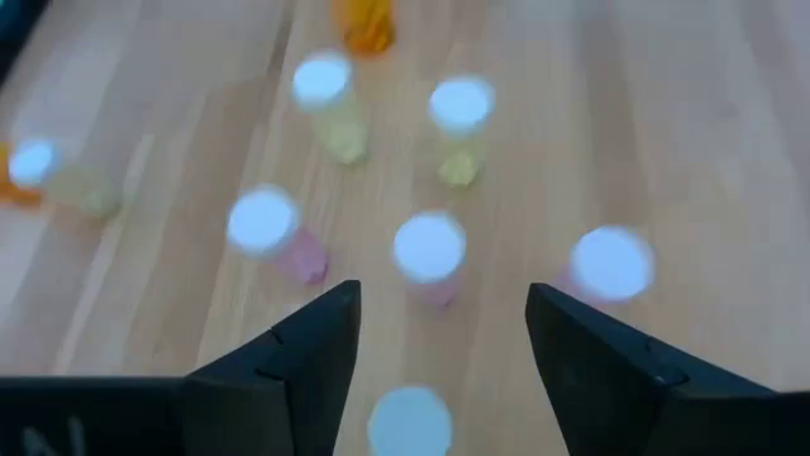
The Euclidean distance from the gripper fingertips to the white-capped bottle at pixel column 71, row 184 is 10.9 in.
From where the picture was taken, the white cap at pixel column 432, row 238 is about 6.2 in away.
